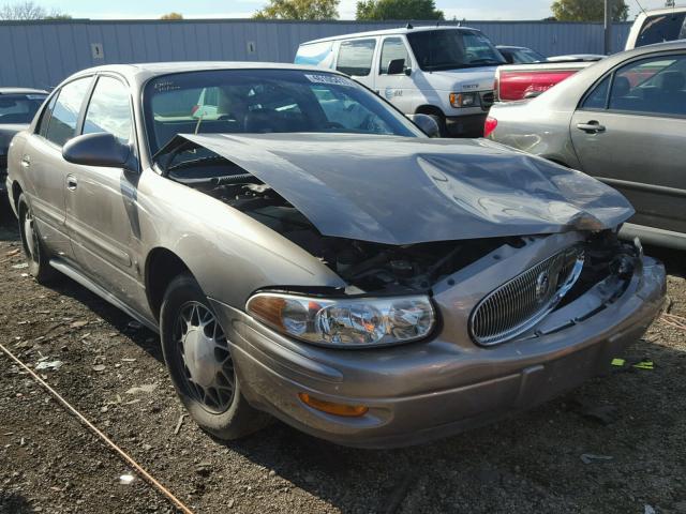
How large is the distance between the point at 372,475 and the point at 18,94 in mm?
8713

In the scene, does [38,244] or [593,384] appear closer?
[593,384]

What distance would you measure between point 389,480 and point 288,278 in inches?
35.9

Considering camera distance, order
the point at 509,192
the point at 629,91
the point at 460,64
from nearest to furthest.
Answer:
1. the point at 509,192
2. the point at 629,91
3. the point at 460,64

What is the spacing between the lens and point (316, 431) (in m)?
2.31

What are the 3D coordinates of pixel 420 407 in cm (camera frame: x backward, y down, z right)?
(-220, 50, 26)

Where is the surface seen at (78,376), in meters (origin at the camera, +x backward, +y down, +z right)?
(-3.58, 0.64, -1.41)

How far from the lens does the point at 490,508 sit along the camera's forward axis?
2396 mm

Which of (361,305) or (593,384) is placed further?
(593,384)

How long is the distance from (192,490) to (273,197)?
1239 mm

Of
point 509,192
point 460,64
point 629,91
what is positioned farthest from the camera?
point 460,64

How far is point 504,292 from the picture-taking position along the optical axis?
2.36 meters

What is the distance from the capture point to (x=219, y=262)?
8.43 feet

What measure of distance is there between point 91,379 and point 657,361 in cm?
296

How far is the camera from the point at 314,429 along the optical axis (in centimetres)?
231

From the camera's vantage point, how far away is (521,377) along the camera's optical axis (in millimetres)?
2326

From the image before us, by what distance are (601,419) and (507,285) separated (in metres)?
1.01

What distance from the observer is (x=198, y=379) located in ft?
9.48

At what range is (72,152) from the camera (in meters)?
3.25

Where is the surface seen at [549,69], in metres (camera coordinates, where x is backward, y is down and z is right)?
(-7.11, -2.00, 2.19)

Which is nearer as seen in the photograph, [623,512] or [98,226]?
[623,512]

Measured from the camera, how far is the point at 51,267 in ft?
16.0

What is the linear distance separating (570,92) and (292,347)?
3777 millimetres
